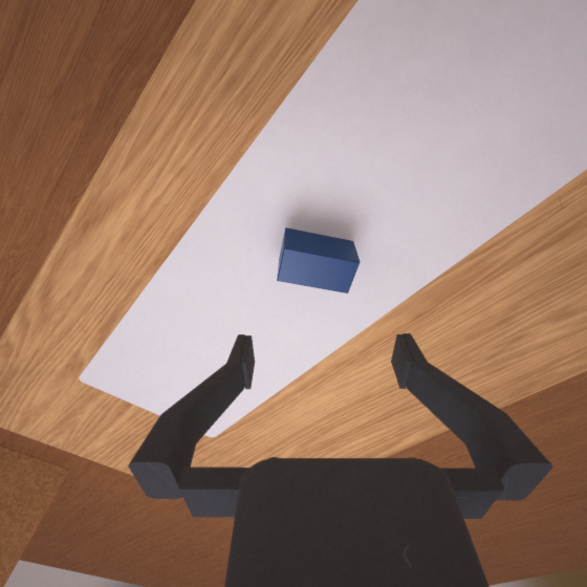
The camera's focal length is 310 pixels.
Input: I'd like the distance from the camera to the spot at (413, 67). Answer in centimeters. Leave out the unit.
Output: 21.8
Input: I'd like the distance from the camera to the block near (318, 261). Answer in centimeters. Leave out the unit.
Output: 26.2
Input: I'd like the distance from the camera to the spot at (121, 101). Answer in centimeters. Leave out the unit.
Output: 77.6
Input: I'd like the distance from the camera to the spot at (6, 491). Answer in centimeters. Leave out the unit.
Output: 166.9
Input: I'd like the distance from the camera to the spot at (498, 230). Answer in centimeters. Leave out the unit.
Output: 28.8
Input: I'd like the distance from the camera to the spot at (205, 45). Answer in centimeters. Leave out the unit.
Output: 21.3
